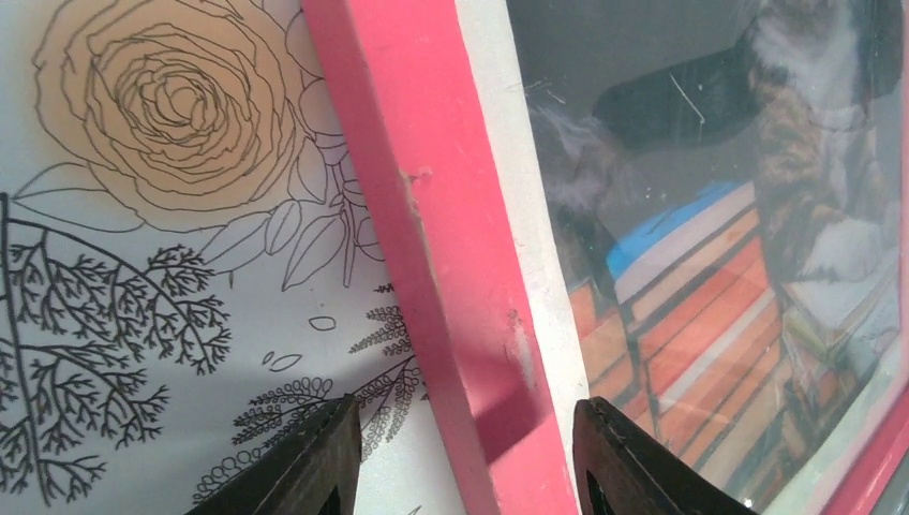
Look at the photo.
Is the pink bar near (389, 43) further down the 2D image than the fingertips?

No.

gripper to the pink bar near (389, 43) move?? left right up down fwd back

Move the gripper 1.3 centimeters left, 7.1 centimeters up and 1.4 centimeters forward.

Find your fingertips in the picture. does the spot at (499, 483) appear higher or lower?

The spot at (499, 483) is lower in the picture.

